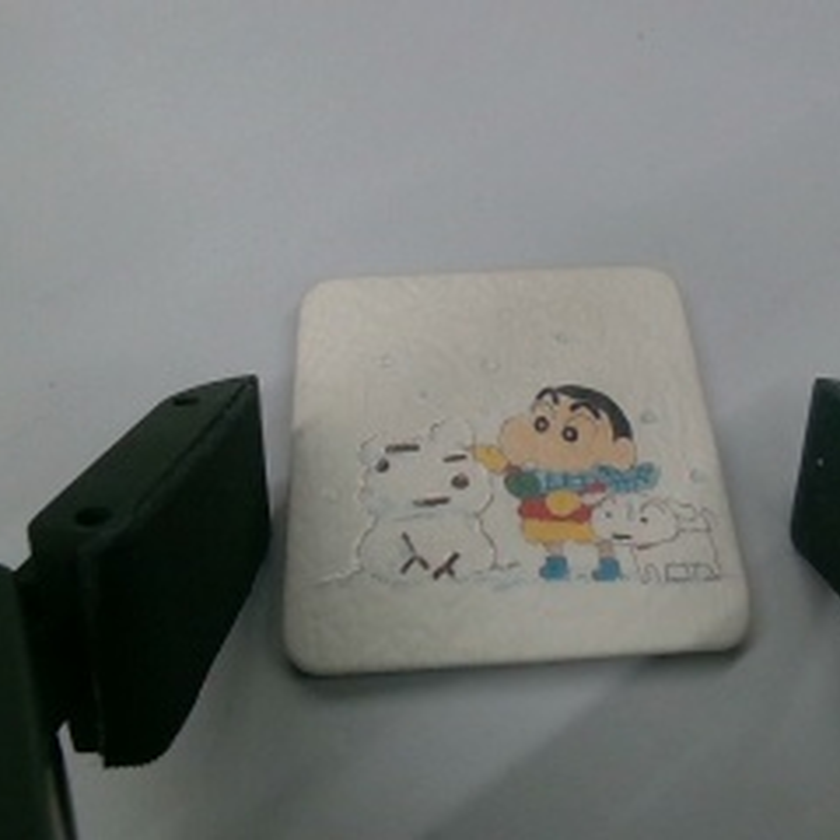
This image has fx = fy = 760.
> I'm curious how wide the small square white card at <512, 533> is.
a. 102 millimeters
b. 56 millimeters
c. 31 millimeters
b.
